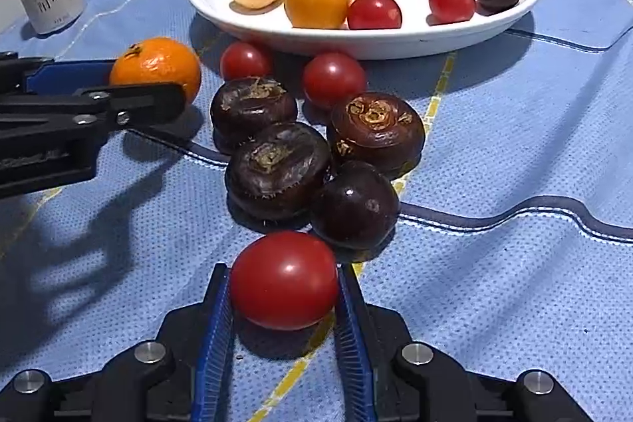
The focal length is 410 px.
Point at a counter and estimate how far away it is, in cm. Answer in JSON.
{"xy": [582, 132], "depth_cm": 14.7}
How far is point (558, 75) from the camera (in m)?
0.196
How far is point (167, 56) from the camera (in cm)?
17.6
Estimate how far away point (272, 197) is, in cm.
14.7
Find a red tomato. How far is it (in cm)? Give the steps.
Location: (284, 279)
Endpoints: (230, 285), (337, 278)
Span in the image = sqrt((337 - 230)^2 + (285 - 278)^2) = 107 px
True span: about 3.0 cm
Depth = focal length * true span / span in the image = 410 * 3.0 / 107 = 11.5 cm
